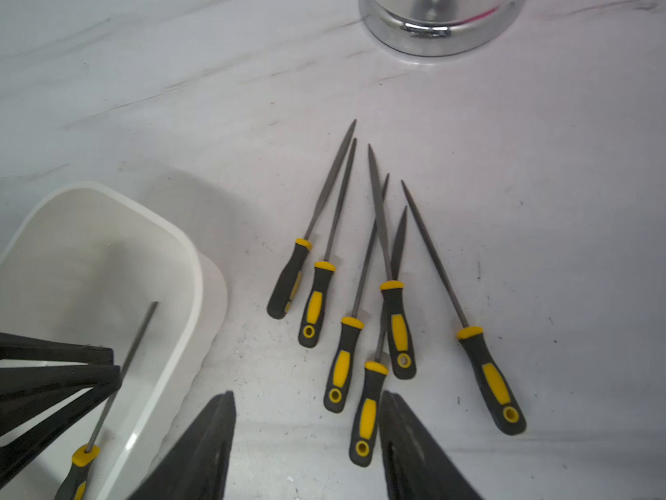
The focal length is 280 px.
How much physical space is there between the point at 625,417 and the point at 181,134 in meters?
0.418

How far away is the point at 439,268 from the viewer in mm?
227

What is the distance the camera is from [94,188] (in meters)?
0.195

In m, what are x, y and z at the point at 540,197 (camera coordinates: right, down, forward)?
(0.163, -0.039, 0.237)

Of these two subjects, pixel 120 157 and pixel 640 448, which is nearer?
pixel 640 448

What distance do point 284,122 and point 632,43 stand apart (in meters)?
0.307

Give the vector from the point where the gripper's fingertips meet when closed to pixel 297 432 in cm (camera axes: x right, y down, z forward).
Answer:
(-1.9, 7.6, 11.2)

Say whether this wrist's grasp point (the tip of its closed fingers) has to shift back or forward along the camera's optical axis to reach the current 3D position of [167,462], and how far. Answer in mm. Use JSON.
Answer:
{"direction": "back", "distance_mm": 33}

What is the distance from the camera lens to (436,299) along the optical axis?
0.224 metres

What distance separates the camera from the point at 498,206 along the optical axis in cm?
23.8

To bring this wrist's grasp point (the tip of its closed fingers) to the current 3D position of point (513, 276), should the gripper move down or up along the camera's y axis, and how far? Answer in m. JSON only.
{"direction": "up", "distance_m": 0.032}

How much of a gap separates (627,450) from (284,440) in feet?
0.725

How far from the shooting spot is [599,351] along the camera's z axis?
0.207m

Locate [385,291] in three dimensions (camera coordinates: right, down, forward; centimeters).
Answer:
(3.8, 2.9, 21.2)

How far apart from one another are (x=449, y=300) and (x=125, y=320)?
0.906ft

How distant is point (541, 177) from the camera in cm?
24.1

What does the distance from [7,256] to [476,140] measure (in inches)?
15.30

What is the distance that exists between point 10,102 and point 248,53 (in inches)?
12.75

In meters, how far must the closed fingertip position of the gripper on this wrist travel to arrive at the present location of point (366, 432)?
0.118

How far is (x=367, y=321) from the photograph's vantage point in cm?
22.3

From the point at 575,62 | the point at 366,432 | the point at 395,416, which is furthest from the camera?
the point at 575,62

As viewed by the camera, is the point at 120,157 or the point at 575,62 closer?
the point at 575,62

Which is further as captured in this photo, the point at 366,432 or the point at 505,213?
the point at 505,213

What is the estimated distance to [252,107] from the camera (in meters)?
0.285

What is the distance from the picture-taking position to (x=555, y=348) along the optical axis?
20.9cm

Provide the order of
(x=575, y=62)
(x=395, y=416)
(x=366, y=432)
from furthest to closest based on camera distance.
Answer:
(x=575, y=62) > (x=366, y=432) > (x=395, y=416)

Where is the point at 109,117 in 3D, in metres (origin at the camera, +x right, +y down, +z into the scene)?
(-0.258, -0.143, 0.301)
